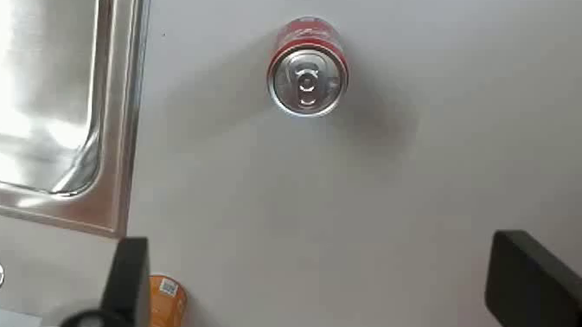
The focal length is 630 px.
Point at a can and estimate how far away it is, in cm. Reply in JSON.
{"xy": [308, 70], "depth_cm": 44.4}
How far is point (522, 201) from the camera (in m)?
0.567
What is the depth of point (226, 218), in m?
0.625
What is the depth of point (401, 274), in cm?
62.2
